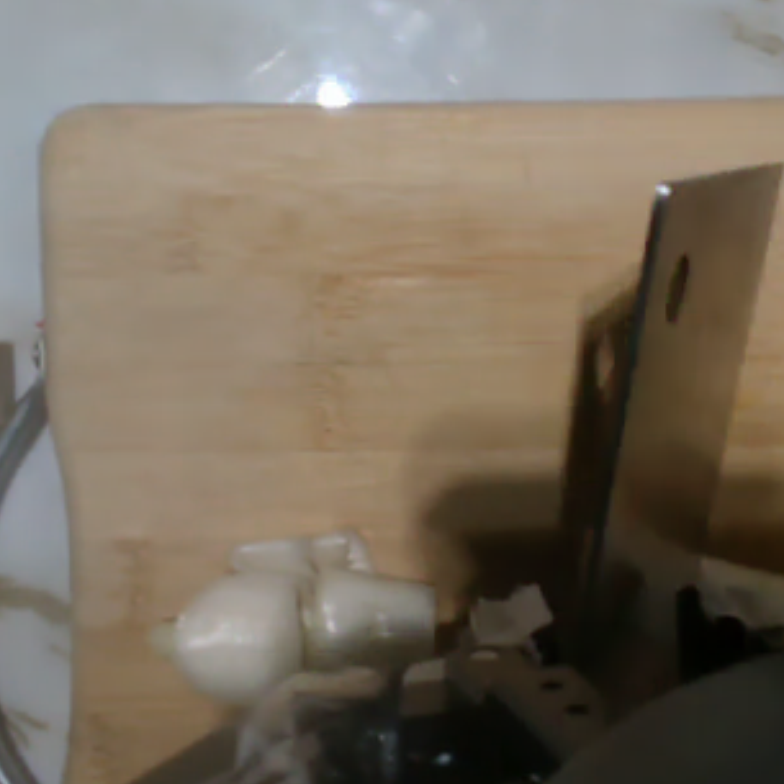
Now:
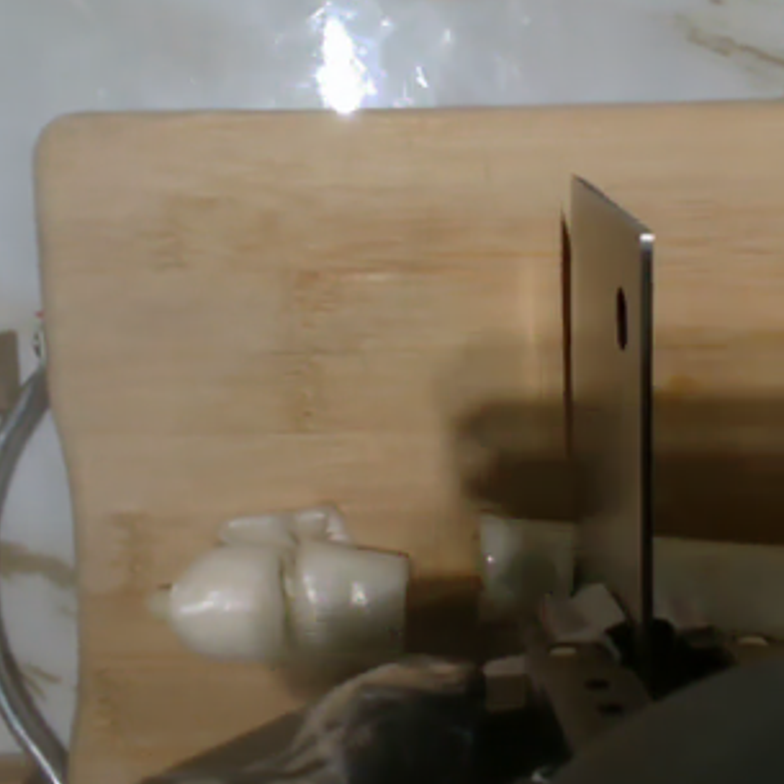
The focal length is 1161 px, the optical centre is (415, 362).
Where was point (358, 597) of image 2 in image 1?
[381, 630]
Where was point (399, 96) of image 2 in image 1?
[427, 91]
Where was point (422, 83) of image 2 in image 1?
[451, 78]
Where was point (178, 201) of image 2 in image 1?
[192, 199]
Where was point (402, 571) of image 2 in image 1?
[429, 603]
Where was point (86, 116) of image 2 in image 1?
[94, 107]
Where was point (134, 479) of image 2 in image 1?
[139, 501]
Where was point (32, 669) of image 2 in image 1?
[17, 714]
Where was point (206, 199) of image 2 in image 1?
[223, 196]
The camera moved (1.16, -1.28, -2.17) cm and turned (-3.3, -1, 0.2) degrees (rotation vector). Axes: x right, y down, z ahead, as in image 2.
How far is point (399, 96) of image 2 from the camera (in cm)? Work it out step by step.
Same point in image 1: (427, 91)
Lens distortion: small
With the camera's turn undone = (427, 91) rotated by (3.3, 1, -0.2) degrees = (447, 19)
Parallax in y = 19 - 96 = -77 px
Pixels from centre = 19 - 362 = -343 px
Depth = (focal length × move down - pixels from centre × move ahead) / parallax = (1161 × (-1.28) - (-343) × (-2.17)) / (-77) = (-1486.08 - 744.31) / (-77) = -2230.39 / (-77) = 29.0 cm
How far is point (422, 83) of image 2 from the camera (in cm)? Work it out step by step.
Same point in image 1: (451, 78)
Lens distortion: small
With the camera's turn undone = (451, 78) rotated by (3.3, 1, -0.2) degrees = (471, 6)
Parallax in y = 6 - 83 = -77 px
Pixels from centre = 6 - 362 = -356 px
Depth = (focal length × move down - pixels from centre × move ahead) / parallax = (1161 × (-1.28) - (-356) × (-2.17)) / (-77) = (-1486.08 - 772.52) / (-77) = -2258.6 / (-77) = 29.3 cm
